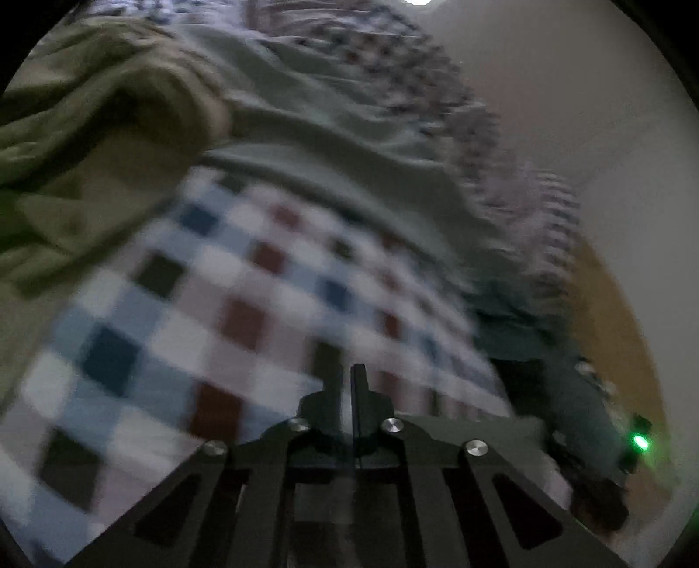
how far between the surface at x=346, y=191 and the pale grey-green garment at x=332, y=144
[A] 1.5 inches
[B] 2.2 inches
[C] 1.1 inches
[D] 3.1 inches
B
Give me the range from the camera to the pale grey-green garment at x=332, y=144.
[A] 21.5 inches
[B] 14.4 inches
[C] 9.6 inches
C
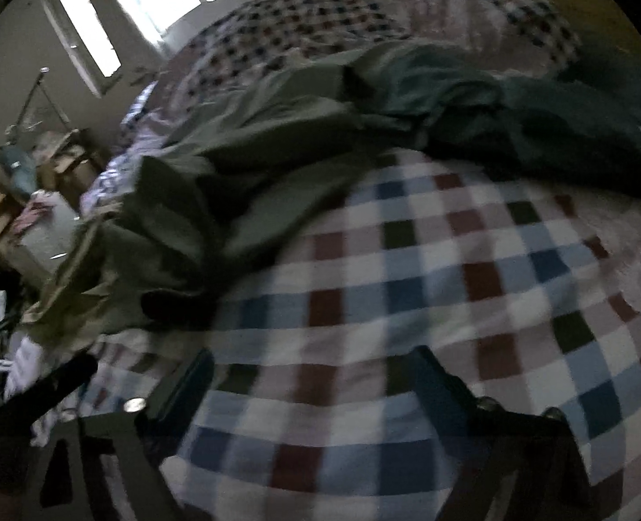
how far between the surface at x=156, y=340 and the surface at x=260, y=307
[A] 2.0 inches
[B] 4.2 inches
B
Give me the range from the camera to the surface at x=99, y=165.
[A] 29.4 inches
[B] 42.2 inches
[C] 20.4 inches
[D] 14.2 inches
B
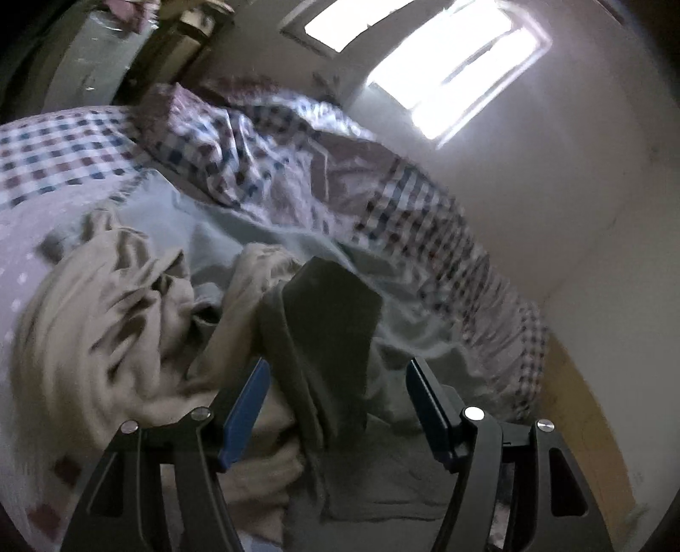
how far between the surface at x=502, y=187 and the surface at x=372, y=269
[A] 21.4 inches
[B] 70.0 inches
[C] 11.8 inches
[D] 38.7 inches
D
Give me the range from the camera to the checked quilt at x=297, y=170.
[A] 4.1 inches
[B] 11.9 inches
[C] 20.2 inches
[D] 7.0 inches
C
